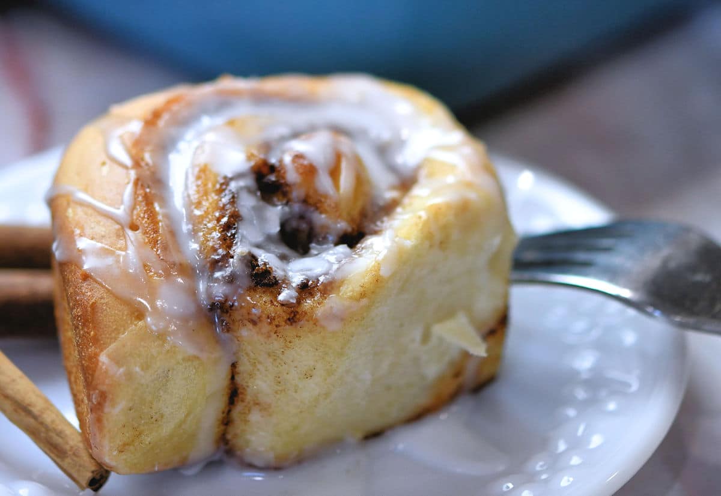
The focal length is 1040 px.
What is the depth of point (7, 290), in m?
0.196
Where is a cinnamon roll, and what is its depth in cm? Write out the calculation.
Position in the image: (271, 269)
Edges: (59, 316), (506, 215)
Size in the image = √((506 - 59)² + (316 - 215)²) = 458 px
Actual size ≈ 7.8 cm
Distance from the camera = focal length · actual size / size in the image = 1040 · 7.8 / 458 = 17.7 cm
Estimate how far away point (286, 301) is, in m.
0.168
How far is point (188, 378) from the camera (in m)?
0.166
